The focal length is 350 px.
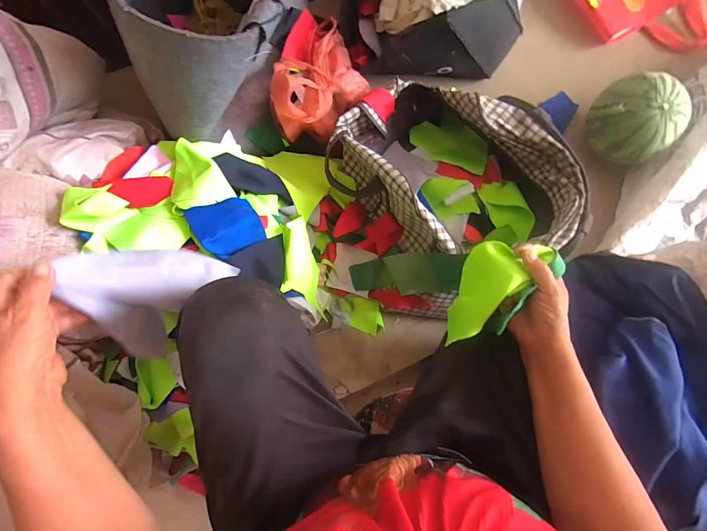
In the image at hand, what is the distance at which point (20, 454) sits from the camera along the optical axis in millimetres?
252

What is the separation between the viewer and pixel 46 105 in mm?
558

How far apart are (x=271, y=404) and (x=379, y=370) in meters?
0.429

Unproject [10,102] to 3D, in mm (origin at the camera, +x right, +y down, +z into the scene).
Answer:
(-509, -241, 519)

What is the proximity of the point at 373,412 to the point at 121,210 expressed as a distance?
0.486m

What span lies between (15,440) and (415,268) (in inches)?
20.69

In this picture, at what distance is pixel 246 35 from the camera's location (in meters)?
0.441

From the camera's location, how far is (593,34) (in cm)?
84.8

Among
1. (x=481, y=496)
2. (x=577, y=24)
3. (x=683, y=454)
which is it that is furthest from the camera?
(x=577, y=24)

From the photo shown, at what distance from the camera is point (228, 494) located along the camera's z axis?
0.316 m

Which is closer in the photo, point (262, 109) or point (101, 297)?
point (101, 297)

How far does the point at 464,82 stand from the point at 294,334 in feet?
2.573

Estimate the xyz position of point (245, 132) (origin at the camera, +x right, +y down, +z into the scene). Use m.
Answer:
(-0.220, -0.271, 0.716)

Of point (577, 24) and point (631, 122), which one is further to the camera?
point (577, 24)

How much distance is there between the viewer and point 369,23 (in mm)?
743

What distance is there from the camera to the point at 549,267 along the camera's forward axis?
40.6 centimetres

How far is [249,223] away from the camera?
0.590 metres

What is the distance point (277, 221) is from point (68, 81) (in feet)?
1.356

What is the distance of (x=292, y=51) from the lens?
0.702 metres

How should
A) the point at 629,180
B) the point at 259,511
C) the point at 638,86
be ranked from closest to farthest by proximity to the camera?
1. the point at 259,511
2. the point at 638,86
3. the point at 629,180

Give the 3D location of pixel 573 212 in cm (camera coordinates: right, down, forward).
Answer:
(35.5, -8.6, 56.6)

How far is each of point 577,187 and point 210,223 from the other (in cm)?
61.2
